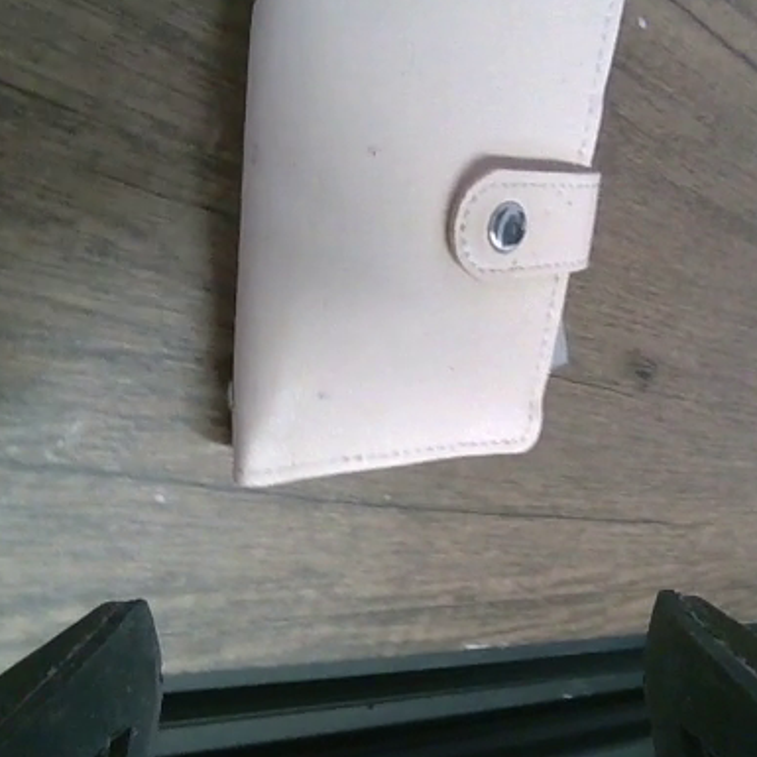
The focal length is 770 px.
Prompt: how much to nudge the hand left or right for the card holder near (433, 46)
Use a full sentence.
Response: The left/right displacement of the card holder relative to the tool tip is 0.5 cm right.

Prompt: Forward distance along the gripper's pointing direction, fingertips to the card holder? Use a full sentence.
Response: The along-axis distance from the fingertips to the card holder works out to 7.4 cm.

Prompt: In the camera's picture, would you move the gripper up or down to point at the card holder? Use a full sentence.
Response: For pointing at the card holder, the required shift in the wrist image is up.

